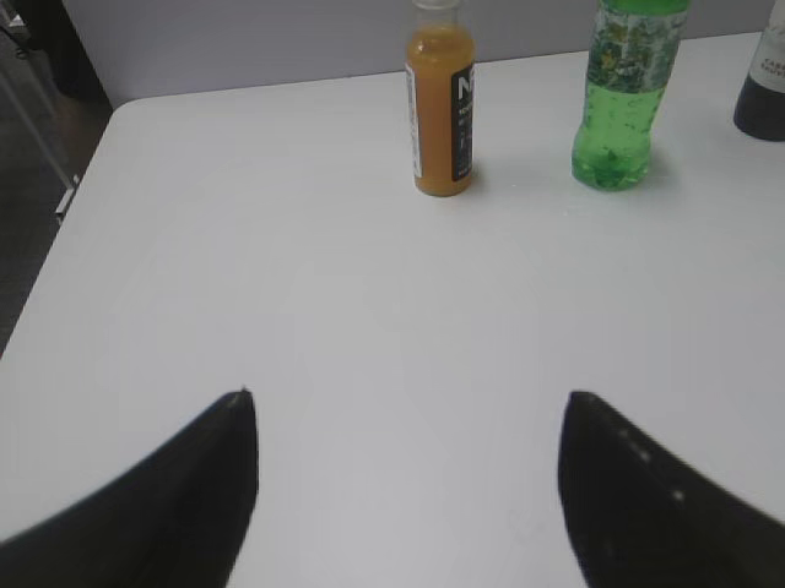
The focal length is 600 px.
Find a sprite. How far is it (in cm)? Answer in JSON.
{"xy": [624, 99], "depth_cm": 41.1}
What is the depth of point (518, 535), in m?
0.299
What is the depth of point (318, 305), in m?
0.407
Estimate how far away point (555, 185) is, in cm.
48.4
